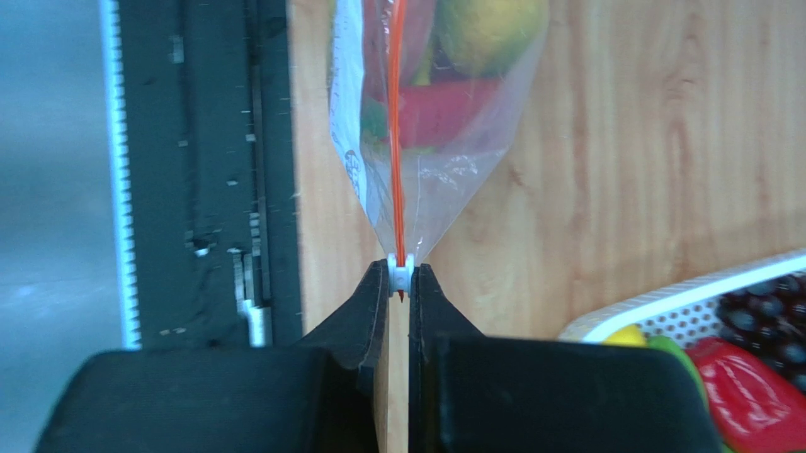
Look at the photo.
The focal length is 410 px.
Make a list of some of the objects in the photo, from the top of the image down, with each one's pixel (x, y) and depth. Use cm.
dark purple grapes: [786, 284]; 33.8 cm
dark purple grapes: [767, 288]; 32.7 cm
dark purple grapes: [770, 306]; 32.9 cm
dark purple grapes: [797, 310]; 33.9 cm
white plastic basket: [682, 312]; 38.3 cm
dark purple grapes: [743, 319]; 34.7 cm
dark purple grapes: [768, 333]; 34.5 cm
dark purple grapes: [735, 337]; 36.4 cm
dark purple grapes: [757, 348]; 35.3 cm
red pepper: [754, 409]; 32.3 cm

